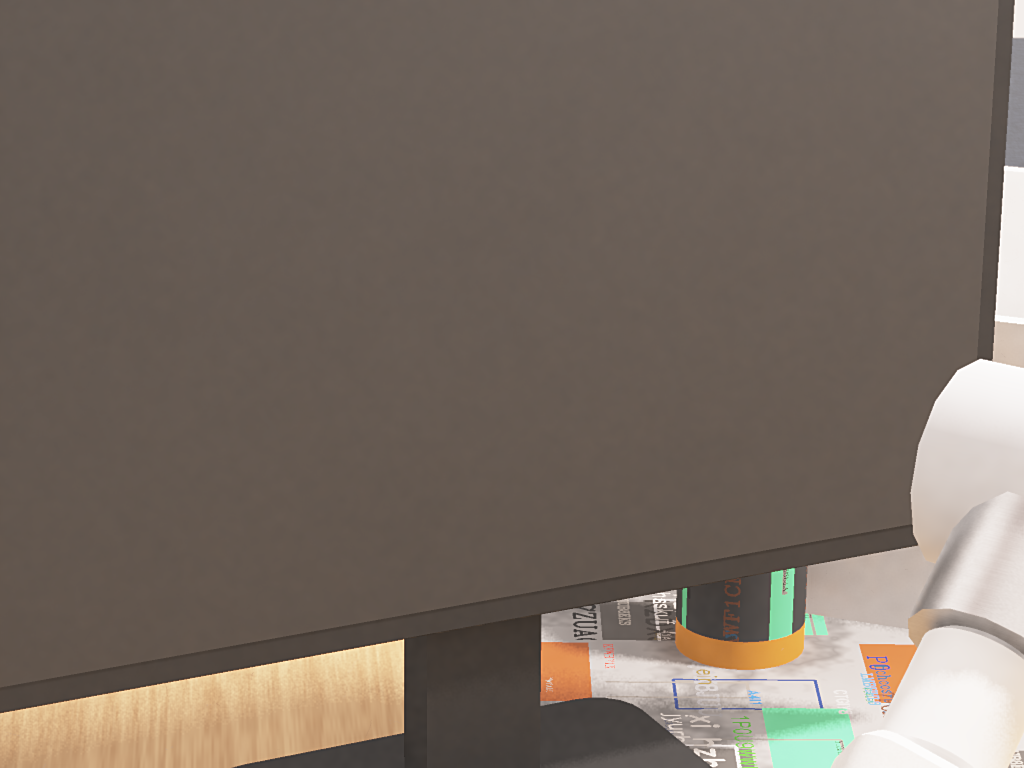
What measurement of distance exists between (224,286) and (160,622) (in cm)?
14.2

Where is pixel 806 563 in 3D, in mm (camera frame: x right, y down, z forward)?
(133, 81, 1361)

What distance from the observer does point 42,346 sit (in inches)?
45.94

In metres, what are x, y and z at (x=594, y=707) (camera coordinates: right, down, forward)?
(0.039, 0.153, 1.425)

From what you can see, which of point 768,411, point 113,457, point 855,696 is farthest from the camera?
point 855,696

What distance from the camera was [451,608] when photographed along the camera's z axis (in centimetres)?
128.5

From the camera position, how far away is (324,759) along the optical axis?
4.495 feet

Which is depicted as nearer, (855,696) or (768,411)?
(768,411)

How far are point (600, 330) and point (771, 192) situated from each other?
0.097 meters

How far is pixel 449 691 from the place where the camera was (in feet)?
4.292

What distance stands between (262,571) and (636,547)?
0.576 feet

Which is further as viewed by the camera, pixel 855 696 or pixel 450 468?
pixel 855 696

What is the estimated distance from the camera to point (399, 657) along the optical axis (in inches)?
59.31

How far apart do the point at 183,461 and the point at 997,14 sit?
0.410 metres

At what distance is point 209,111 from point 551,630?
1.498ft

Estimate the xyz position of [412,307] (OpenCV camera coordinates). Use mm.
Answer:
(-41, -31, 1233)

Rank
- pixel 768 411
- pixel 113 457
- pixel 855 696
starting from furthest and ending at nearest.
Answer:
pixel 855 696, pixel 768 411, pixel 113 457

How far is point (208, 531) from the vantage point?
1.222 metres

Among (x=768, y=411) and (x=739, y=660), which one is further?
(x=739, y=660)

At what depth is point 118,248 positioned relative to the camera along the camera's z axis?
1.169 m

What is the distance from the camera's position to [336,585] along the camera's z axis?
4.121ft

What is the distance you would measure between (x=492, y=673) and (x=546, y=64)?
27.3cm

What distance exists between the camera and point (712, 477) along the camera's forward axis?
52.11 inches
